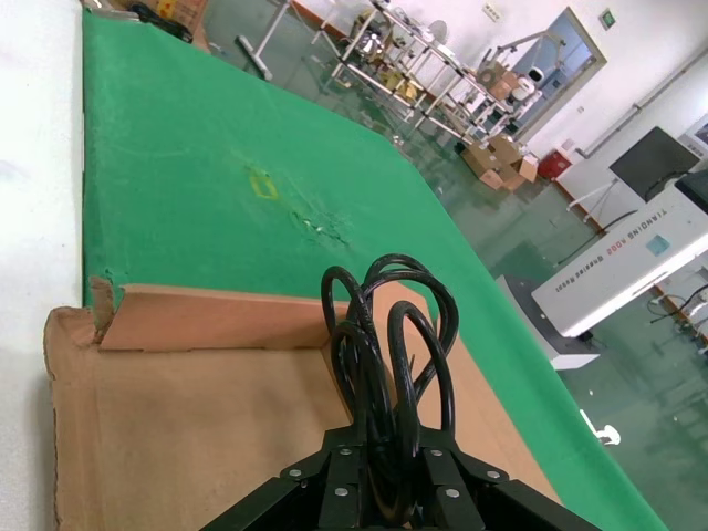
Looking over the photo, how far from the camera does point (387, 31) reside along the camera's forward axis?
426.9 cm

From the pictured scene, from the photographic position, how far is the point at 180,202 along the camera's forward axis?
1.256 feet

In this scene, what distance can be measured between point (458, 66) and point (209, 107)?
406.9 cm

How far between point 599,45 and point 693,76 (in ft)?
4.43

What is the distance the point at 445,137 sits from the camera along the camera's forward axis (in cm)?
502.6

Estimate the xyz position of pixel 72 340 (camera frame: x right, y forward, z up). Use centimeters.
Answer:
(-14.6, 22.0, -3.7)

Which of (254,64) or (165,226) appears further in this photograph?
(254,64)

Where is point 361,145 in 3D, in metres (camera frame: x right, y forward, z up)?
(0.008, 0.766, 0.217)

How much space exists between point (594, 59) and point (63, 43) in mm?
6582

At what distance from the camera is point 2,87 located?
0.35 m

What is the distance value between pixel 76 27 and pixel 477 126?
4973 mm

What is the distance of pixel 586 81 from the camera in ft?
18.82

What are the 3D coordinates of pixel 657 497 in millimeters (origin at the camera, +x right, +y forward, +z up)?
(1654, 2353, -1259)

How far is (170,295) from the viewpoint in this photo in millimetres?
240

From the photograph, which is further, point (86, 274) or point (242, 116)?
point (242, 116)

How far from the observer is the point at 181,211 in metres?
0.38

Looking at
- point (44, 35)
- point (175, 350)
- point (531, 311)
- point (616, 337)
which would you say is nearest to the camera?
point (175, 350)

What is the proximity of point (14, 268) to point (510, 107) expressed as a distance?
17.385 ft

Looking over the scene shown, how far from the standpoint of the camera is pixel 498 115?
17.443 feet

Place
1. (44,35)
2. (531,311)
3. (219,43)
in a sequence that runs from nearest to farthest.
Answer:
(44,35)
(531,311)
(219,43)

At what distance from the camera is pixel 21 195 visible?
29.7 cm

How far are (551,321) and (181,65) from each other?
84.41 inches

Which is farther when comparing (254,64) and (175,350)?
(254,64)
